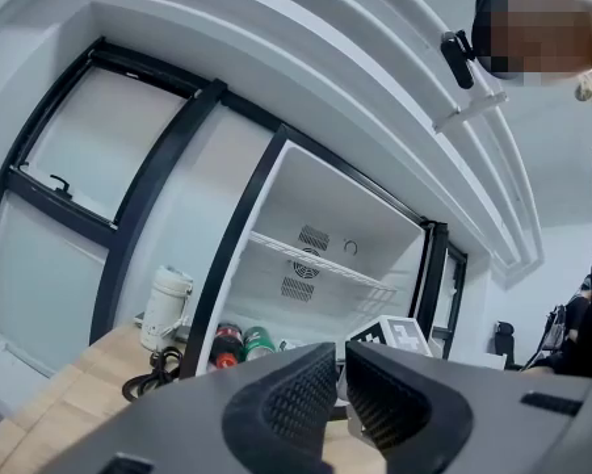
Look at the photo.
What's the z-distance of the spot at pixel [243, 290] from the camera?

Roughly 0.459 meters from the viewpoint.

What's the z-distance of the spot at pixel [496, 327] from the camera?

Roughly 1.459 meters from the viewpoint.

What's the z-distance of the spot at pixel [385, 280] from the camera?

Roughly 0.461 meters from the viewpoint.

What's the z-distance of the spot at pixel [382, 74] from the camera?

Roughly 0.747 meters from the viewpoint.

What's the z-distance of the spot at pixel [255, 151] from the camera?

Roughly 1.024 meters from the viewpoint.

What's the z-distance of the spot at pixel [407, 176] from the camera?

Roughly 1.052 meters from the viewpoint.

